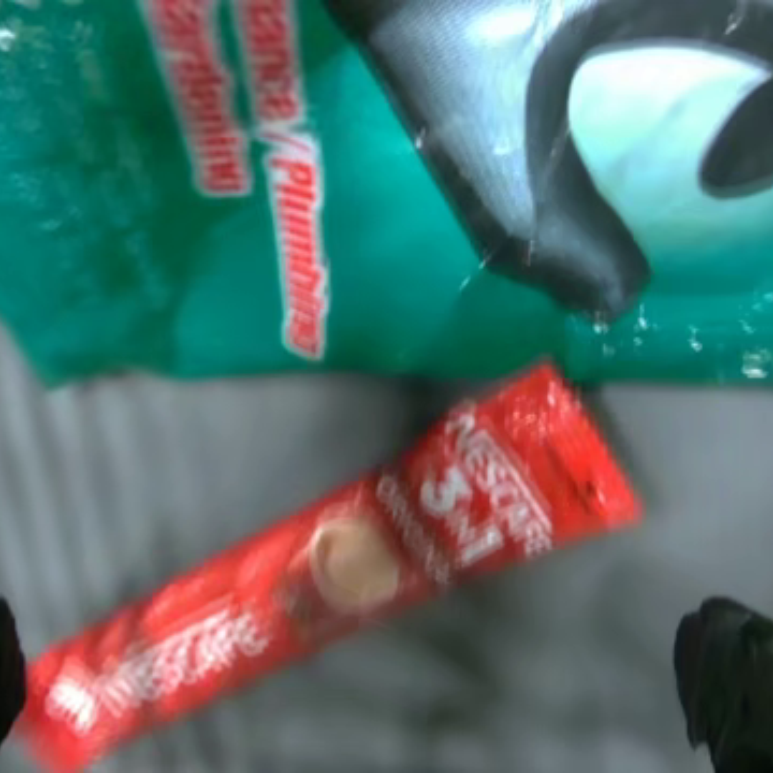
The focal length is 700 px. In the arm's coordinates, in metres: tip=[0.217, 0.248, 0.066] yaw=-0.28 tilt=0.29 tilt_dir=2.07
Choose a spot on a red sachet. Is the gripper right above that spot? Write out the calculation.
Red sachet: at (509, 486)
Going straight down, the gripper lands at: (398, 519)
Gap right in the image ≈ 0.020 m
Gap up in the image ≈ 0.009 m
Image right, in the arm's axes = (cos(yaw), sin(yaw)) = (cos(-0.28), sin(-0.28)) = (0.961, -0.276)
Image up, in the arm's axes = (-sin(yaw), cos(yaw)) = (0.276, 0.961)
Move = gap right × image right + gap up × image up = 0.020 × (0.961, -0.276) + 0.009 × (0.276, 0.961) = (0.022, 0.003) m
Goal = tip + move = (0.217, 0.248) + (0.022, 0.003) = (0.239, 0.251) m
Distance to move = √(0.022² + 0.003²) = 0.022 m
Lined up (within 0.02 m)? 0.022 ≥ 0.02, so no
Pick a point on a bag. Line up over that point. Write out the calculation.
Bag: at (647, 190)
Going straight down, the gripper lands at: (398, 519)
Gap right in the image ≈ 0.037 m
Gap up in the image ≈ 0.060 m
Image right, in the arm's axes = (cos(yaw), sin(yaw)) = (cos(-0.28), sin(-0.28)) = (0.961, -0.276)
Image up, in the arm's axes = (-sin(yaw), cos(yaw)) = (0.276, 0.961)
Move = gap right × image right + gap up × image up = 0.037 × (0.961, -0.276) + 0.060 × (0.276, 0.961) = (0.052, 0.047) m
Goal = tip + move = (0.217, 0.248) + (0.052, 0.047) = (0.269, 0.295) m
Distance to move = √(0.052² + 0.047²) = 0.070 m
Lined up before moving (within 0.02 m)? 0.070 ≥ 0.02, so no
